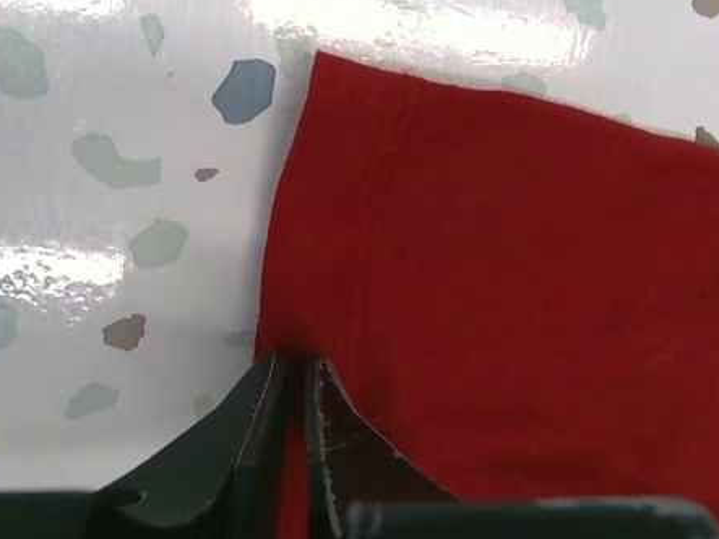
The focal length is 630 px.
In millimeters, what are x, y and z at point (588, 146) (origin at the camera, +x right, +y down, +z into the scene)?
(55, -29, 154)

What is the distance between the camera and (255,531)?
93 millimetres

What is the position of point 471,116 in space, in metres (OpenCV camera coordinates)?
(0.026, -0.035, 0.147)

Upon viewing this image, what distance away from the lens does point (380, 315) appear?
0.155 meters

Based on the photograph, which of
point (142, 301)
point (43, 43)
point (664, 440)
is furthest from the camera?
point (664, 440)

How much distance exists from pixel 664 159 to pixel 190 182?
11.6cm

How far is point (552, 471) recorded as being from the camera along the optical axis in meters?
0.171

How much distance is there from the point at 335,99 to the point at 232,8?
0.029 meters

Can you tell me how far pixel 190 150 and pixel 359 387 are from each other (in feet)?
0.229

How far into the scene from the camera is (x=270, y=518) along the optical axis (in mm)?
120

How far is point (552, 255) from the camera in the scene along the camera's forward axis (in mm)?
160

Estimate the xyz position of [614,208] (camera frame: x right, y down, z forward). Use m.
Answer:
(0.063, -0.015, 0.160)

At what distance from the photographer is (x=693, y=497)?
0.179m

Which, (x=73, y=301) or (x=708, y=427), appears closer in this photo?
(x=73, y=301)

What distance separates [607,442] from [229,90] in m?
0.133

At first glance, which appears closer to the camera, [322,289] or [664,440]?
[322,289]

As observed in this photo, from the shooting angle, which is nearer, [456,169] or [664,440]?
[456,169]

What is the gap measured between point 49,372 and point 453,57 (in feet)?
0.401

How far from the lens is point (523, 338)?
16.3cm

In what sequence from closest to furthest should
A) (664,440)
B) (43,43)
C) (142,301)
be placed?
(43,43) → (142,301) → (664,440)

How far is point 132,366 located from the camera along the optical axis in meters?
0.153

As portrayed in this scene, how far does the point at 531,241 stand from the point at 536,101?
0.033 metres

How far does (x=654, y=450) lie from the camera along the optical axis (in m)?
0.175
